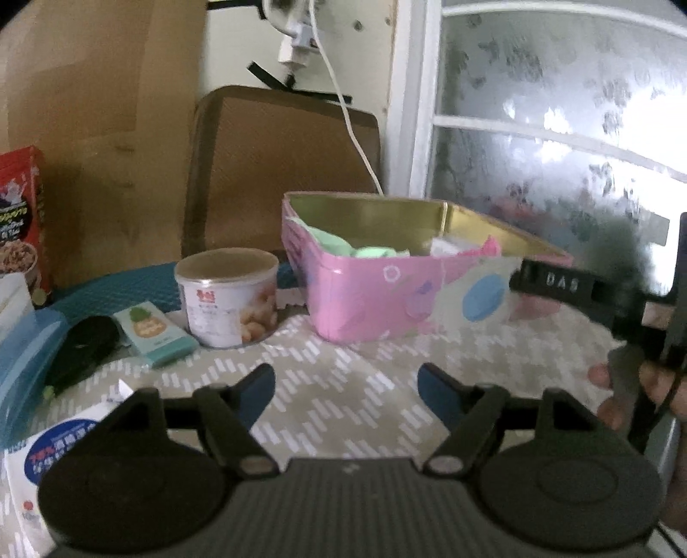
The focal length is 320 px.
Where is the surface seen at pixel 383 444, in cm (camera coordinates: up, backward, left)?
(-7.9, -15.6, -1.7)

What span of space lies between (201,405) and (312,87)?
559 millimetres

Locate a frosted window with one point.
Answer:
(558,107)

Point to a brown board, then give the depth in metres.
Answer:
[284, 172], 0.475 metres

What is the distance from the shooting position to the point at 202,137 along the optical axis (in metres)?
0.385

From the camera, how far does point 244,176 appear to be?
44.2 cm

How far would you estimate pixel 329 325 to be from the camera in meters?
0.238

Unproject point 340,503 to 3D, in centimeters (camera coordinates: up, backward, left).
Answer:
(-3.7, -4.8, 0.2)

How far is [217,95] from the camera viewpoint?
14.59 inches

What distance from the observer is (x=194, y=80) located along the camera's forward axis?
0.340m

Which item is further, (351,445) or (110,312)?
(110,312)

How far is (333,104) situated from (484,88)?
0.942 feet

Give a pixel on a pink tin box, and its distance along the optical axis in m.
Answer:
(378, 296), 0.232 m

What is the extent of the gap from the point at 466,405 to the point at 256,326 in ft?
0.549

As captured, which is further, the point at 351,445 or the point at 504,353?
the point at 504,353

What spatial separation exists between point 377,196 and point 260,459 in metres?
0.493

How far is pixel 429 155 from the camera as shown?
0.605 metres

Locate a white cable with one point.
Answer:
[349, 123]

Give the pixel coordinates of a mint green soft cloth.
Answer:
(369, 251)

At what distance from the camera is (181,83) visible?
1.084 feet

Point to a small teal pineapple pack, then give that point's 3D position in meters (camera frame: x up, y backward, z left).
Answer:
(157, 333), at (-0.028, -0.205, 0.145)

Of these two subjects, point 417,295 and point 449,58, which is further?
point 449,58

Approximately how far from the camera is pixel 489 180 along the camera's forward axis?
0.526 metres
